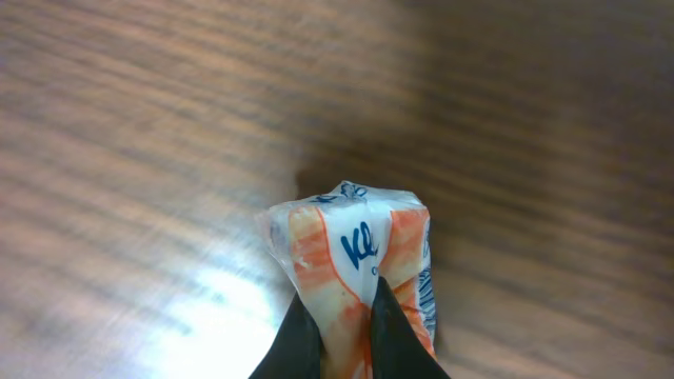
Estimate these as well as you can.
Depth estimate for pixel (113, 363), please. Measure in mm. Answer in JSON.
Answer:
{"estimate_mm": 117}
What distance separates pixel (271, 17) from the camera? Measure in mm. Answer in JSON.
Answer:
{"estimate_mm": 111}
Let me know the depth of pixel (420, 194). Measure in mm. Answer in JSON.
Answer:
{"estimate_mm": 113}
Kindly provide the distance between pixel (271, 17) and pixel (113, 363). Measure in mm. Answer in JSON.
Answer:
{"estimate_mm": 129}
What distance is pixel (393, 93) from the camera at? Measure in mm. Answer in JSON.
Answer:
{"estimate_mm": 111}
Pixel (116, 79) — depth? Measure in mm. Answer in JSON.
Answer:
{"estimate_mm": 112}
